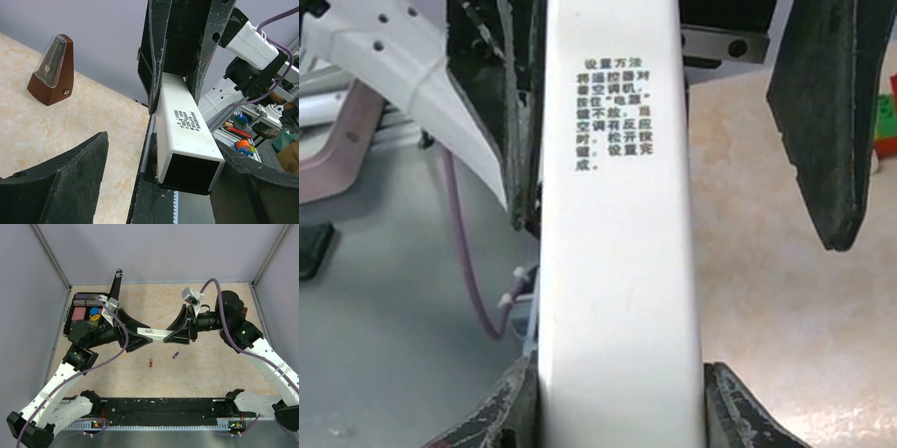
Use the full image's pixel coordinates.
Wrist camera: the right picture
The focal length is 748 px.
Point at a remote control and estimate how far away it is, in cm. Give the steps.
Location: (620, 202)
Edge pixels: (539, 327), (696, 327)
Size in the image = 696 - 539 = 157 px
Actual size ≈ 2.7 cm
Distance = focal length * actual size / size in the image = 748 * 2.7 / 157 = 12.9 cm
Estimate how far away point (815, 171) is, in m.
0.187
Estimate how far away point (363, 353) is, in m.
0.702
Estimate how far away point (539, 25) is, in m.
0.163
